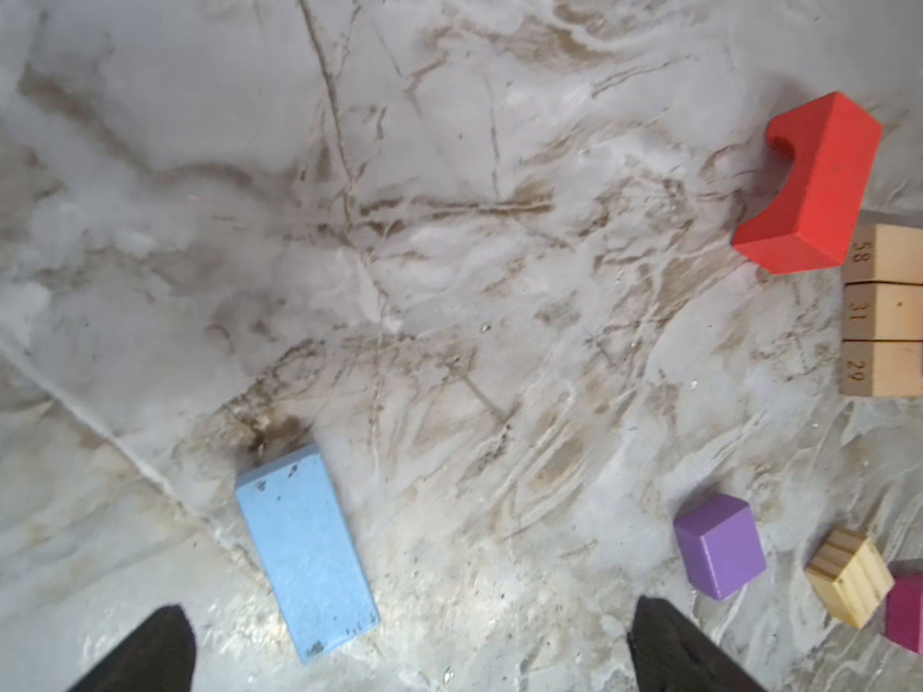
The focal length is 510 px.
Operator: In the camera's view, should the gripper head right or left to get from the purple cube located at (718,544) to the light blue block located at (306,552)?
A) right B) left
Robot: B
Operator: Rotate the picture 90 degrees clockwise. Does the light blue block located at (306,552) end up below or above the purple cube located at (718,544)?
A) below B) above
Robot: B
